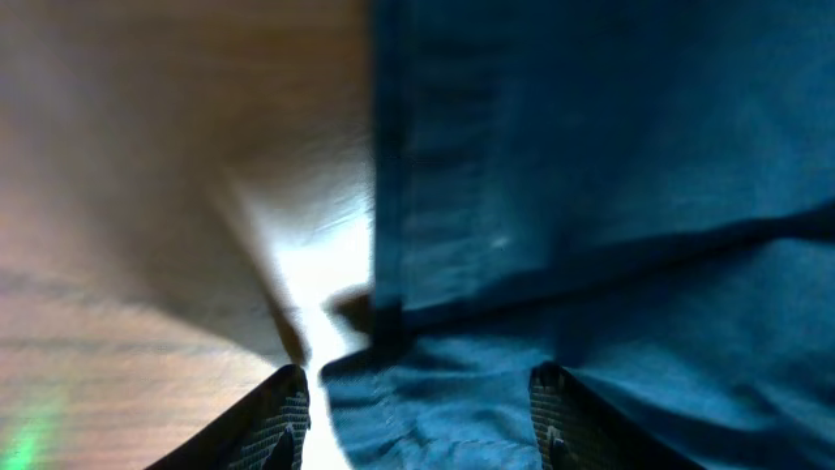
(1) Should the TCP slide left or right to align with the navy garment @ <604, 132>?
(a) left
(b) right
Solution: b
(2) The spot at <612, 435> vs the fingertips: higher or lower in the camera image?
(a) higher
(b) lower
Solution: b
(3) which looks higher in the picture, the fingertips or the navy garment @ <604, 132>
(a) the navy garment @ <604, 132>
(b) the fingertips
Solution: a
